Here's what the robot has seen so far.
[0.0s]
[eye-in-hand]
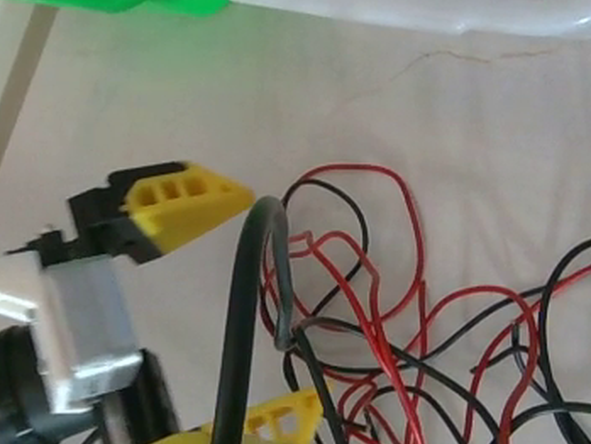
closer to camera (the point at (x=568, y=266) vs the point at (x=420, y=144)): The point at (x=568, y=266)
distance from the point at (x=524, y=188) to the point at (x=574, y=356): 3.4 inches
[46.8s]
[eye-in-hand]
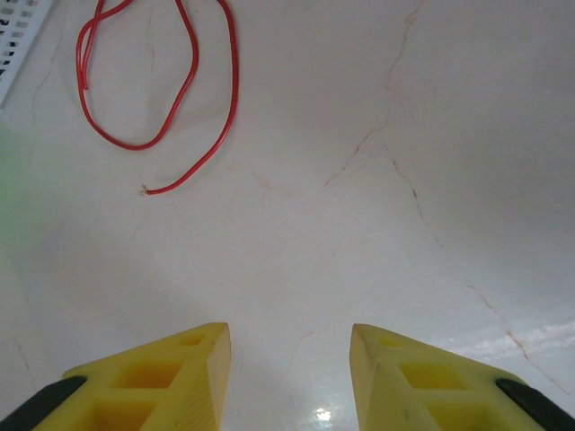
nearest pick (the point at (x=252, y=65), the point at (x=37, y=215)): The point at (x=252, y=65)
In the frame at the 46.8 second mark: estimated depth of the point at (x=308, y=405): 8.2 inches
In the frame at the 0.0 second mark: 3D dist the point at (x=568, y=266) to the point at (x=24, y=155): 19.5 inches
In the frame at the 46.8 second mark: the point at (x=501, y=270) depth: 5.8 inches
